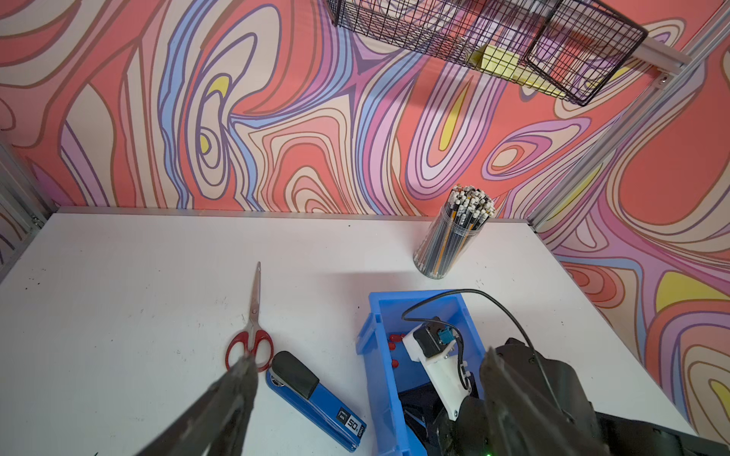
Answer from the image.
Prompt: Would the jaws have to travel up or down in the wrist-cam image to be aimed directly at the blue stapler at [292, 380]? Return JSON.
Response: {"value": "down"}

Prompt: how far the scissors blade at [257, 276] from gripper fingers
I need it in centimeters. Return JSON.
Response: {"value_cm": 41.3}

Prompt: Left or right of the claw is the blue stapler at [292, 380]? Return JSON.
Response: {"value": "left"}

